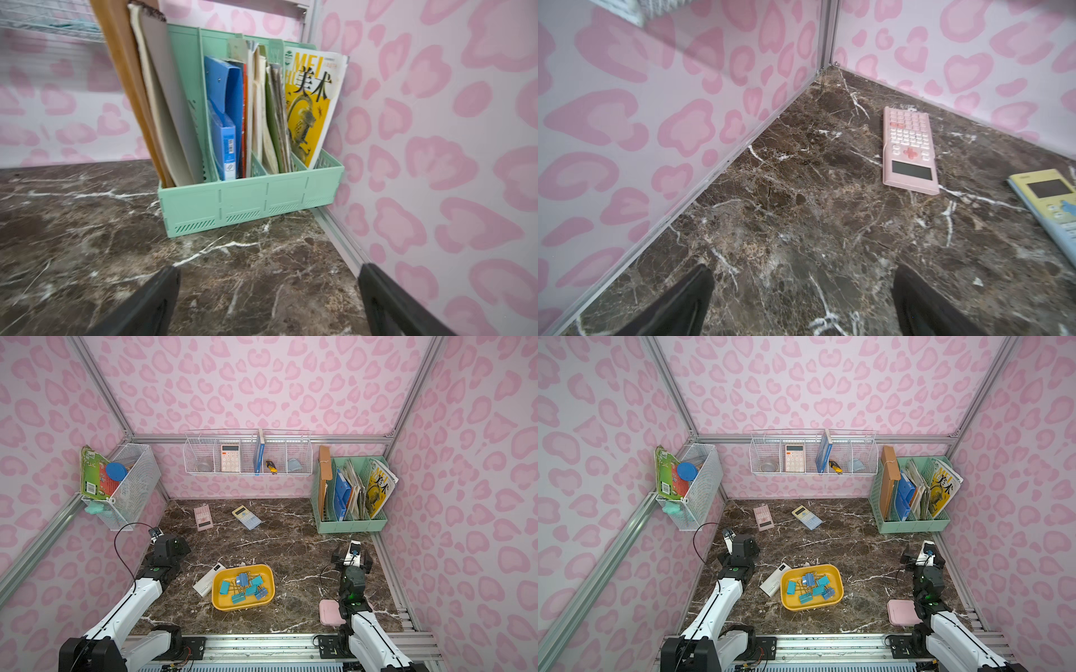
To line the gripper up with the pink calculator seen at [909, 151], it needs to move seven inches to the right.
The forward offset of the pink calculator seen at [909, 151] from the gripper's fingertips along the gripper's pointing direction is nine inches.
